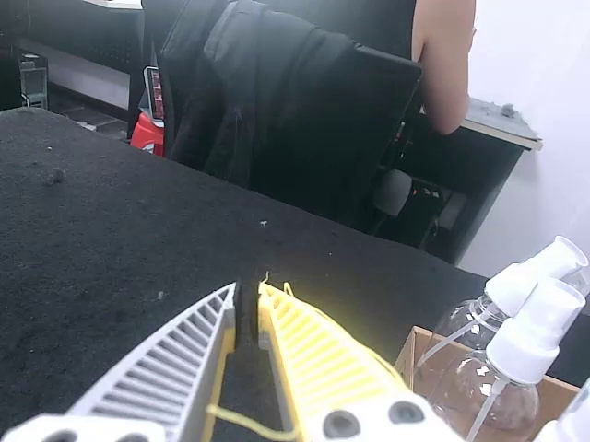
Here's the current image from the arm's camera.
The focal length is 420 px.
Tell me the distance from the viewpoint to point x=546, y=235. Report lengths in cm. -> 139.3 centimetres
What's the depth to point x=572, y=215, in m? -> 1.338 metres
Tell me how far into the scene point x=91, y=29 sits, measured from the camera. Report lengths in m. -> 1.756 metres
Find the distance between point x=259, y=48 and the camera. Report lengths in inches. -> 25.0 inches
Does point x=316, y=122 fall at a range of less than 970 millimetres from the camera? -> Yes
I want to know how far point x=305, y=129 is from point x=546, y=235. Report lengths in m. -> 1.127 metres
